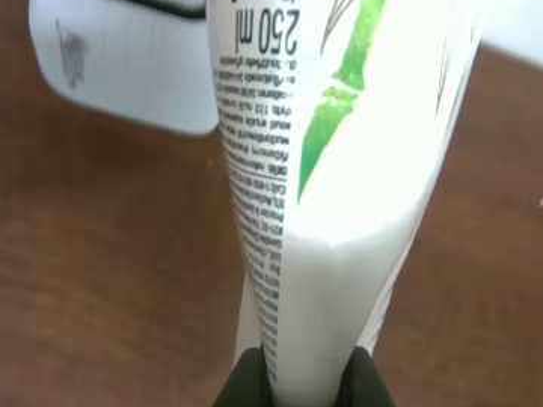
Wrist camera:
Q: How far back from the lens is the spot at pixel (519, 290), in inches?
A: 10.6 inches
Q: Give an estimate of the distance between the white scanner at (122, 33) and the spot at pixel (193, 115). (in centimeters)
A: 5.4 centimeters
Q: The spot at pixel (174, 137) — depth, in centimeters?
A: 26.6 centimeters
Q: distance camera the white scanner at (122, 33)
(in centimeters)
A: 21.8 centimeters
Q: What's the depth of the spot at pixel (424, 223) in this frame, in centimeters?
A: 27.2 centimeters
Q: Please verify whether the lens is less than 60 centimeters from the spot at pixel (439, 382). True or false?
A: true
